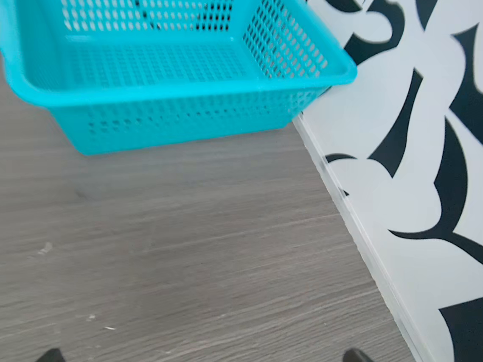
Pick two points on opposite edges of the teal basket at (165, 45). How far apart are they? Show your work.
Physical size ≈ 34.2 cm
Edge pixels: (0, 48), (341, 48)
Size in the image = 341 − 0 = 341 px
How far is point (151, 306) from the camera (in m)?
0.245
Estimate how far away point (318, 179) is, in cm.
36.9
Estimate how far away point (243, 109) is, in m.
0.313
